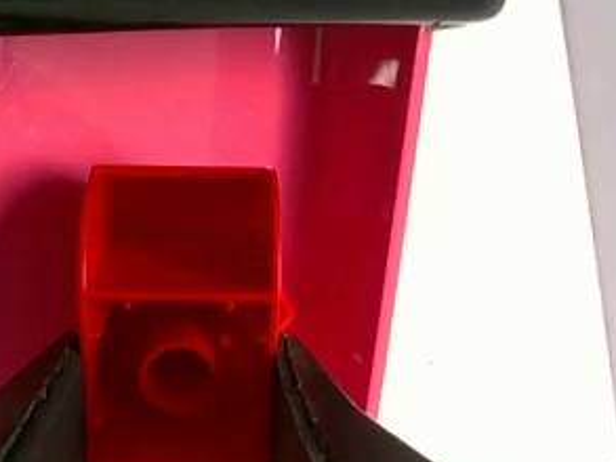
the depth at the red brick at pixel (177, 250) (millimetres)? The camera is 136 millimetres from the red brick at pixel (177, 250).
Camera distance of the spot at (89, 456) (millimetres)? The depth is 86 millimetres.
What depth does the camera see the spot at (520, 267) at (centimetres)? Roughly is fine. Estimated at 58 centimetres.
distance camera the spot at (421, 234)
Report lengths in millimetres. Somewhere near 480 millimetres.
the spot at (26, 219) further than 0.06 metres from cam Yep.
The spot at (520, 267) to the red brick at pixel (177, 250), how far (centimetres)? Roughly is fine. I get 47 centimetres.
